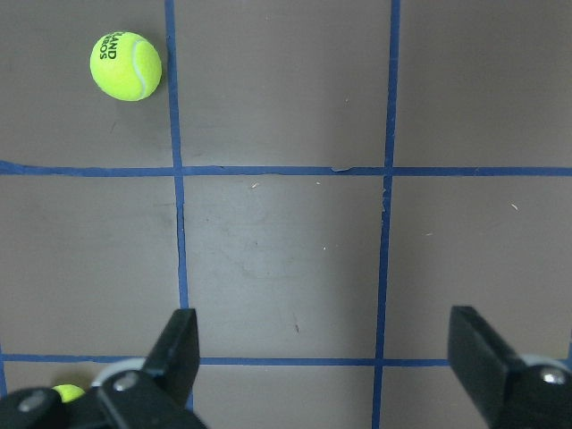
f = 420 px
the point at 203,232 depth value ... 490mm
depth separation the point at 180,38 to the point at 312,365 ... 73mm
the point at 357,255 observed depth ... 494mm
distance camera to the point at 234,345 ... 518mm
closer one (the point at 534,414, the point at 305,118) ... the point at 534,414
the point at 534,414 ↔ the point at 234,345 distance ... 469mm
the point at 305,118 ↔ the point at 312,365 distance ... 302mm
